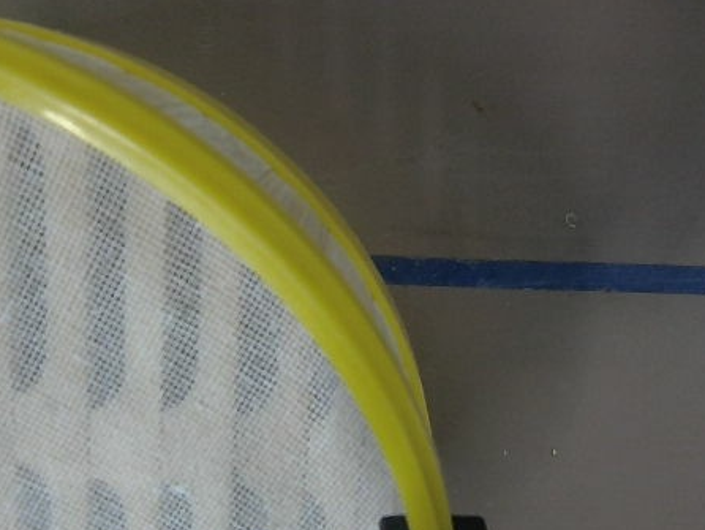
> What's the z-distance of the surface at (626, 367) from the camera, in m?
0.257 m.
> What's the z-distance of the surface at (351, 64) from the camera, in m?
0.236 m.
> What's the z-distance of the surface at (443, 89) from the camera, in m?
0.238 m.
> What's the z-distance of the surface at (45, 162) from the camera, in m?
0.141 m.
> What's the z-distance of the surface at (38, 355) from the camera, in m?
0.155 m.
> What's the z-distance of the surface at (381, 389) from the camera, in m?
0.116 m.
